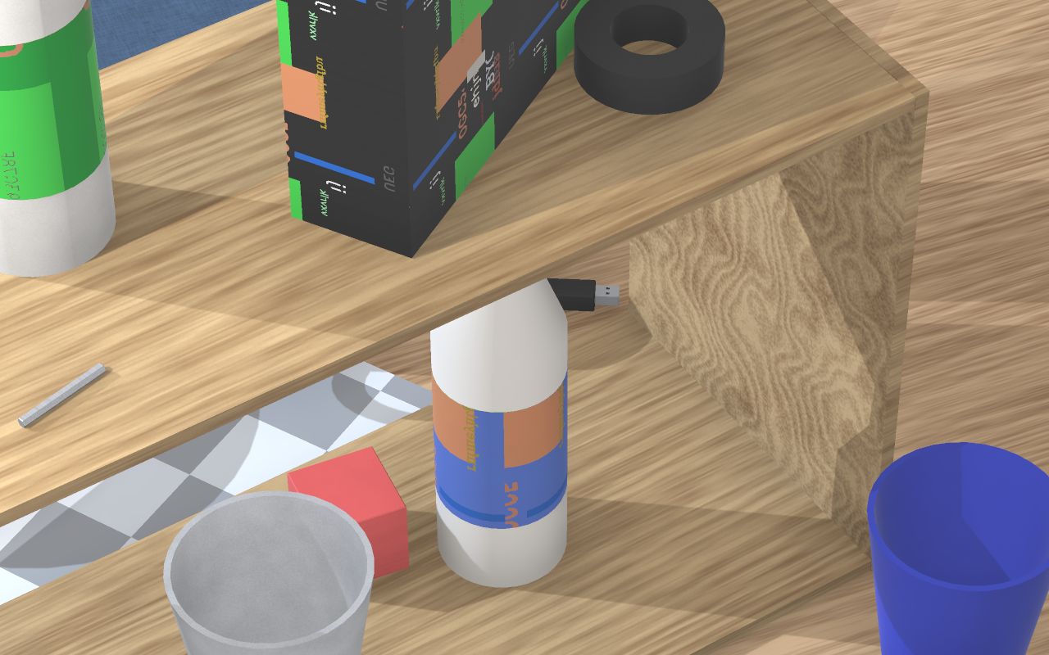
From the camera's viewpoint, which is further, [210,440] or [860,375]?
[210,440]

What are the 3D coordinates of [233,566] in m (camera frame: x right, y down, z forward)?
(-0.127, 0.105, 1.532)

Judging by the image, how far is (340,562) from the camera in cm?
152.0

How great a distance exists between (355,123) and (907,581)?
34.2cm

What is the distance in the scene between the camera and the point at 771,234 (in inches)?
61.62

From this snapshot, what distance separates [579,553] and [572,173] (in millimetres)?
286

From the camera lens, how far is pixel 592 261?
1.765 metres

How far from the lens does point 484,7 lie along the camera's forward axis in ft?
4.365

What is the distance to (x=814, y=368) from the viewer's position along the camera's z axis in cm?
158.1

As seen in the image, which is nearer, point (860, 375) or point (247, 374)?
point (247, 374)

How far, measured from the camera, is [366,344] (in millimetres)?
1312

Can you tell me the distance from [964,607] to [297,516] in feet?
0.950

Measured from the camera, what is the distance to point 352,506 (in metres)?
1.578

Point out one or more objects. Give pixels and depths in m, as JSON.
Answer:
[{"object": "plug", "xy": [583, 294], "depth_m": 1.731}]

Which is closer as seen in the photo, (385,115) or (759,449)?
(385,115)

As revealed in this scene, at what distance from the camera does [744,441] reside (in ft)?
5.456

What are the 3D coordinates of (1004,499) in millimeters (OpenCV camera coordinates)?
(212, 76, 1543)

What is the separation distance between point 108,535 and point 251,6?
145.3 centimetres
